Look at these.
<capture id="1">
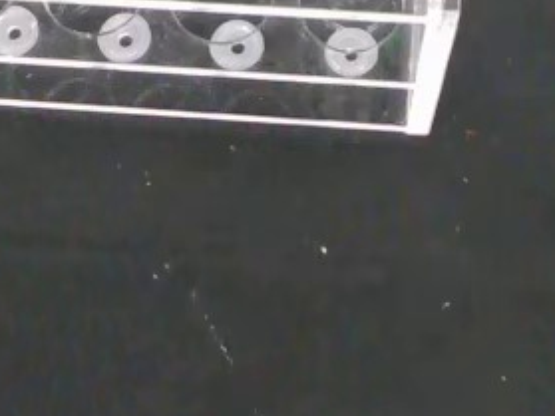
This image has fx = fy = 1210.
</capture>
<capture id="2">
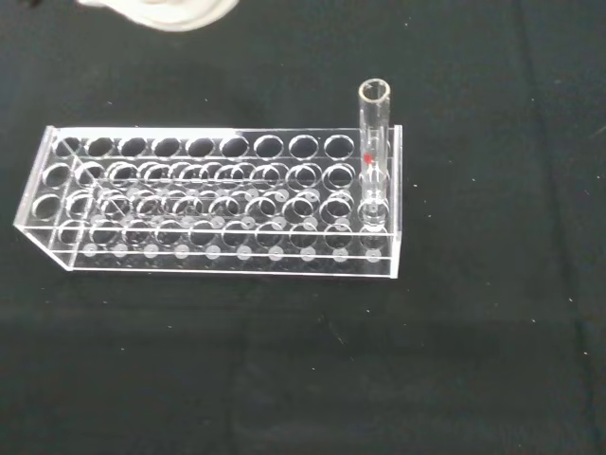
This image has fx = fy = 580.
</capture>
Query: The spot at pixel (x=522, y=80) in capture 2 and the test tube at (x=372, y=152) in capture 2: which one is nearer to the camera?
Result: the test tube at (x=372, y=152) in capture 2
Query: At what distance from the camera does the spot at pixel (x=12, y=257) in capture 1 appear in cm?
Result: 25.1 cm
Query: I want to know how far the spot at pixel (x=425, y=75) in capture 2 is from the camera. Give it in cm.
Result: 49.7 cm
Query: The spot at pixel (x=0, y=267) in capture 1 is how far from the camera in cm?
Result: 25.1 cm
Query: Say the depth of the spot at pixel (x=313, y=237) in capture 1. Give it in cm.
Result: 24.9 cm
